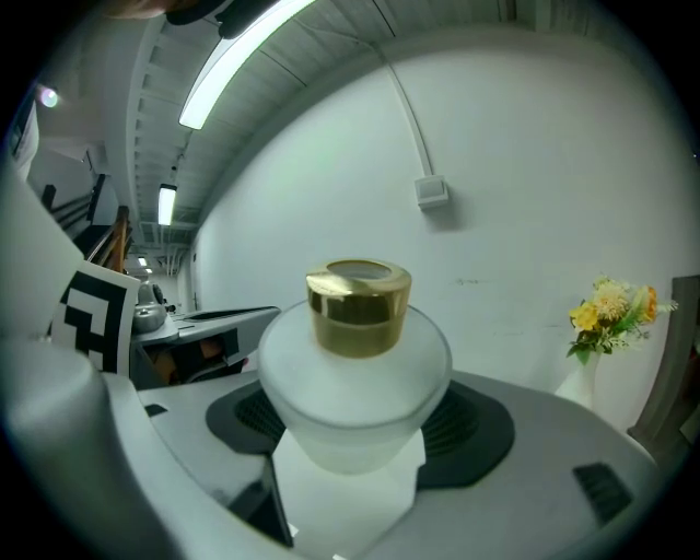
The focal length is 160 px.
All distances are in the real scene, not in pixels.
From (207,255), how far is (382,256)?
2473 mm

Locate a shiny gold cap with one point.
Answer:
(359, 308)

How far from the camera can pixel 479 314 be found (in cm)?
38.4

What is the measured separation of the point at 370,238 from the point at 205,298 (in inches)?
107.61

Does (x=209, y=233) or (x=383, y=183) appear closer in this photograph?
(x=383, y=183)

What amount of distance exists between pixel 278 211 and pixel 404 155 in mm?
708

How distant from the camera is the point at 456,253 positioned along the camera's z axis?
1.355 ft

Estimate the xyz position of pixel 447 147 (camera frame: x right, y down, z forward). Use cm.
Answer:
(30.7, -42.7, 38.9)

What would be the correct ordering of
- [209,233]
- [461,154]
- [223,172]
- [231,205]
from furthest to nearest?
[209,233] → [223,172] → [231,205] → [461,154]

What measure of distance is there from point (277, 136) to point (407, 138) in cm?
101.0

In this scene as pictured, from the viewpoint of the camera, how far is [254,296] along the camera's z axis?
3.417 ft

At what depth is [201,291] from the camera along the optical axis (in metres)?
2.141

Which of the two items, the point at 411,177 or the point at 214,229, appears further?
the point at 214,229

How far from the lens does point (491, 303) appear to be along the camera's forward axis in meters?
0.366

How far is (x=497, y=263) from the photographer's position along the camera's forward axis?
354 mm

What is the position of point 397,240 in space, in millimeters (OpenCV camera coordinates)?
(149, -134, 504)

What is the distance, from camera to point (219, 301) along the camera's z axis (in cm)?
155.7

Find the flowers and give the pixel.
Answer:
[613, 312]

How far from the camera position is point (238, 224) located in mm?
1181

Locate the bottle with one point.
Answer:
[356, 383]
